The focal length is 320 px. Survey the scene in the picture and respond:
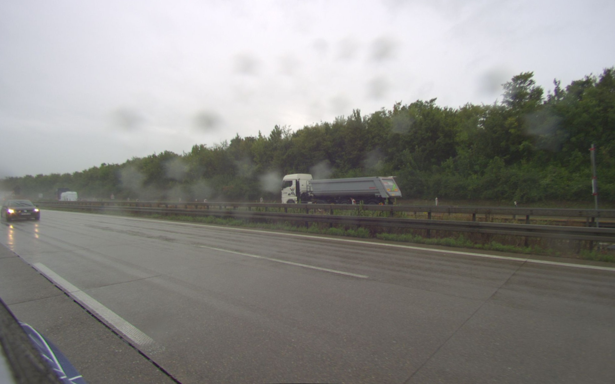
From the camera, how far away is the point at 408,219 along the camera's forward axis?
34.8 ft

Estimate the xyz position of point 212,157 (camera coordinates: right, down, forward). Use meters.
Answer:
(-18.93, -6.87, 67.09)

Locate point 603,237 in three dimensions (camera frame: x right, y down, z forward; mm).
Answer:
(7395, 1110, 7846)

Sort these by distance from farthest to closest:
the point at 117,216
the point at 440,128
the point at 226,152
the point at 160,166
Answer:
the point at 160,166, the point at 226,152, the point at 440,128, the point at 117,216

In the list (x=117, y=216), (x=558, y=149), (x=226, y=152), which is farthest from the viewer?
(x=226, y=152)

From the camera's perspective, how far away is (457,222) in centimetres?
946

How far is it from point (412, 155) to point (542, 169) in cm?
1215

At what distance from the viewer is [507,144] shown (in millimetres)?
32256

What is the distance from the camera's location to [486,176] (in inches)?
1172

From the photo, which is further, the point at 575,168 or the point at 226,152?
the point at 226,152

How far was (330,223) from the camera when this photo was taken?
13.5m

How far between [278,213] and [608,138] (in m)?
30.6

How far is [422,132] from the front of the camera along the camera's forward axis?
1540 inches

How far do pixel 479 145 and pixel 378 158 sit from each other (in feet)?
39.2

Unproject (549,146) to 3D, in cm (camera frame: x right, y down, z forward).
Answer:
(2408, -422, 3117)

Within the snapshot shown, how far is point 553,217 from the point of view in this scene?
8.82 metres

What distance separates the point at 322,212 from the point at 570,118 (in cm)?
2768

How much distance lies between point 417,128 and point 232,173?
36.9 metres

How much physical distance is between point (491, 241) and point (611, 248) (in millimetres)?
2341

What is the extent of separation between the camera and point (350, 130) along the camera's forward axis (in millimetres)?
45696

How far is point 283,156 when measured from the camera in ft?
168

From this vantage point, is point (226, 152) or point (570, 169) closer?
point (570, 169)

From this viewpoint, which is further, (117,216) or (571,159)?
(571,159)
